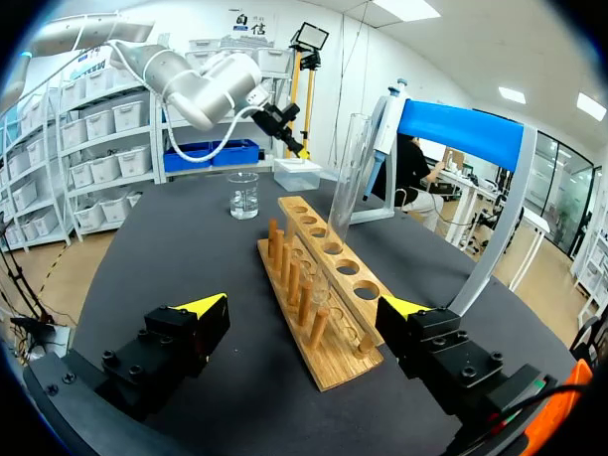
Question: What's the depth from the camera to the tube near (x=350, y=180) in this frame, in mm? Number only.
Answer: 179

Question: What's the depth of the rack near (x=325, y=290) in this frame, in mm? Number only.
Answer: 232

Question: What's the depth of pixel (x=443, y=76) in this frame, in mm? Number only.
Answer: 2703

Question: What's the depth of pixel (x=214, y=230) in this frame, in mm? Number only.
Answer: 369

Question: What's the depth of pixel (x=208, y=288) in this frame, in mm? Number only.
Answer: 248

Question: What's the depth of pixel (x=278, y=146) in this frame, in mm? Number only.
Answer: 2196

